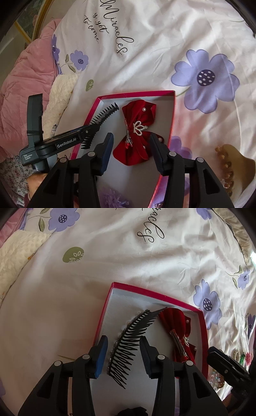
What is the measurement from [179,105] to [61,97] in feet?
1.785

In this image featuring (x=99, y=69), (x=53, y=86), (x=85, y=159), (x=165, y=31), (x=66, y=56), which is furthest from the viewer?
(x=53, y=86)

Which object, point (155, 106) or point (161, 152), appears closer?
point (161, 152)

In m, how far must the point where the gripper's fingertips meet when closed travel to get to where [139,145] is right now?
0.035

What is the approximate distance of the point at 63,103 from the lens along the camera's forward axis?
434 mm

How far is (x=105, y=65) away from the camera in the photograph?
13.48 inches

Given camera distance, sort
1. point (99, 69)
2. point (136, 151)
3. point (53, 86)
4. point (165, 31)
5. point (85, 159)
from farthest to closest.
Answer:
point (53, 86), point (99, 69), point (165, 31), point (136, 151), point (85, 159)

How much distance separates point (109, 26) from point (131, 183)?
43.8 cm

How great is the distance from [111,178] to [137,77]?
0.243 metres

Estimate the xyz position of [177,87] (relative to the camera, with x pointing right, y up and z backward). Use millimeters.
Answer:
(101, 47, -187)

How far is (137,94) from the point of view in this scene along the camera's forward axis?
0.210m

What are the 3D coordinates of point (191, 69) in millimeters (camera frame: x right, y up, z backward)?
(137, 90, -175)

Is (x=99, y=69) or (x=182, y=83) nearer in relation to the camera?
(x=182, y=83)

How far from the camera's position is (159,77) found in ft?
0.693

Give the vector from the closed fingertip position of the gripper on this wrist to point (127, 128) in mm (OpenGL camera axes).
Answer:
(-5, 3, -51)

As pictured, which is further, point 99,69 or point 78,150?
point 99,69

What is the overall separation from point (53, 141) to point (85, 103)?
0.250 metres

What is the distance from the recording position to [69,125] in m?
0.334

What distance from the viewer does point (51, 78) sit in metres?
0.496

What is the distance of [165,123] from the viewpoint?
16.3cm

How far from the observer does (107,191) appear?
0.137 metres

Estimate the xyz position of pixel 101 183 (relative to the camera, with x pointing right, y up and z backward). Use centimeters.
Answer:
(-5.9, -15.0, -15.5)

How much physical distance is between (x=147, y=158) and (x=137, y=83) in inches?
6.91

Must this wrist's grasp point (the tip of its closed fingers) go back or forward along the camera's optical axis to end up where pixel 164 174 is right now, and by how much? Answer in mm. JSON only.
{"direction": "back", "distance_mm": 65}

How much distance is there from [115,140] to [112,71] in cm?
22.2

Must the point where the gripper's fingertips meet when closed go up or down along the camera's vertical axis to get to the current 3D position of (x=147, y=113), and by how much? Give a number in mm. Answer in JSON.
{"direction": "up", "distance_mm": 29}

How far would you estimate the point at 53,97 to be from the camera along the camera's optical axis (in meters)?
0.493
